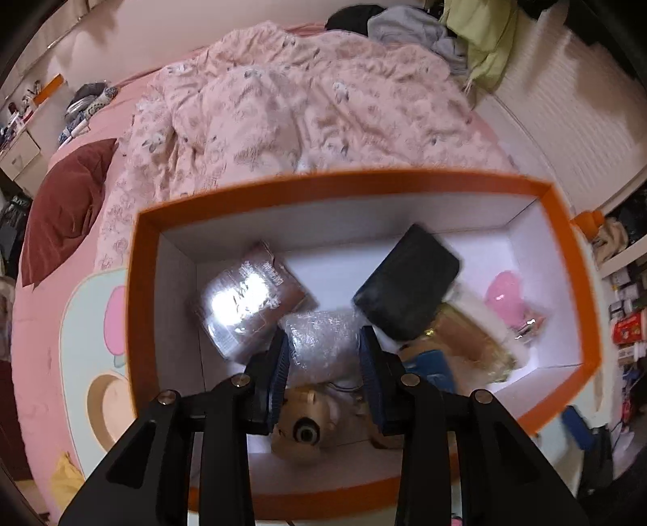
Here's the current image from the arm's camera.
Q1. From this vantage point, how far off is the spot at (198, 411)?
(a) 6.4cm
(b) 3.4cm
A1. a

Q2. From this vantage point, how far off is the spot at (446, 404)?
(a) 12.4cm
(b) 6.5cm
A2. b

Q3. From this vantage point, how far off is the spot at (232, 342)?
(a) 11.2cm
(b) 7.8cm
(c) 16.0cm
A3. a

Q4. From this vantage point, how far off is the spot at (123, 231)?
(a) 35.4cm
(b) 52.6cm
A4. a

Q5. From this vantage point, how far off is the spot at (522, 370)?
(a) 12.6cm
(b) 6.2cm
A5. a

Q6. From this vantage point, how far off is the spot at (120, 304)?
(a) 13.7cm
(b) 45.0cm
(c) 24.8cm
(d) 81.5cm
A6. a

